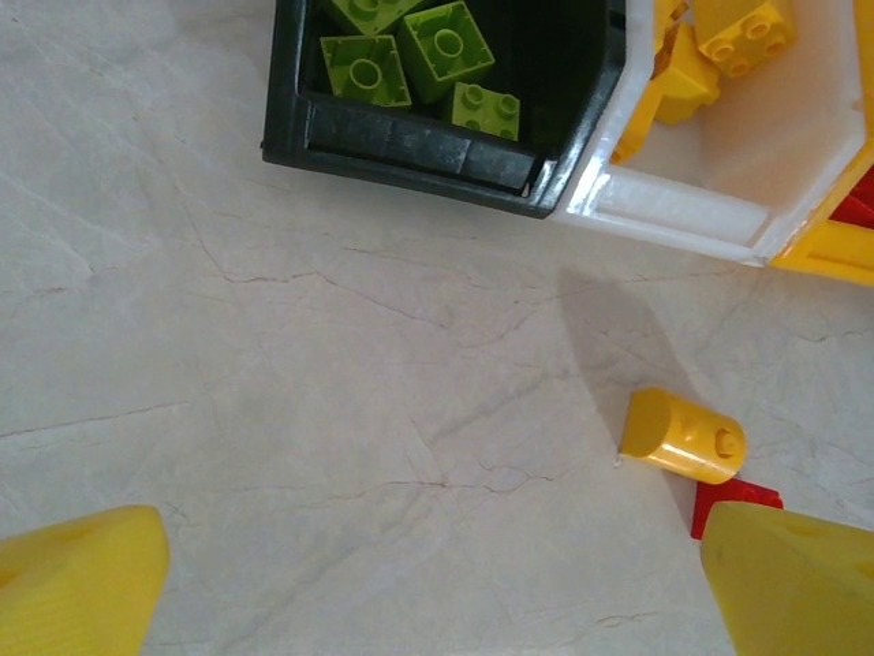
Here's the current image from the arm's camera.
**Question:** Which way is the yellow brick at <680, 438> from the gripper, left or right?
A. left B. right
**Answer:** B. right

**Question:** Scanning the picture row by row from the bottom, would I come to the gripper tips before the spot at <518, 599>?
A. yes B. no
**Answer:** B. no

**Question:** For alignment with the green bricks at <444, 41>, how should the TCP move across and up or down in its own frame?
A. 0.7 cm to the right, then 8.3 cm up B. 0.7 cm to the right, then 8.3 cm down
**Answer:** A. 0.7 cm to the right, then 8.3 cm up

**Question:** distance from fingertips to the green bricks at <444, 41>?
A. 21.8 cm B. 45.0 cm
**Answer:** A. 21.8 cm

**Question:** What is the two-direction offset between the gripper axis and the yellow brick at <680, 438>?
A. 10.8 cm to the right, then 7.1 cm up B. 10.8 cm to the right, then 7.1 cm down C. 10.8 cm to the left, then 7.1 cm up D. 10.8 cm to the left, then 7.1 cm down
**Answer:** B. 10.8 cm to the right, then 7.1 cm down

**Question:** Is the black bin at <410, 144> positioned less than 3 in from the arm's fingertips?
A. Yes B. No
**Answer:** B. No

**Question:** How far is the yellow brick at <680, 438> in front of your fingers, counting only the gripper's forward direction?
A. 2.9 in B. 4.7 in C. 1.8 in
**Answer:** B. 4.7 in

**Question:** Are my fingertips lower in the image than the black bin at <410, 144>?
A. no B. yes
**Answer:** B. yes

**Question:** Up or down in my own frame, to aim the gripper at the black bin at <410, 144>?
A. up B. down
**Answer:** A. up

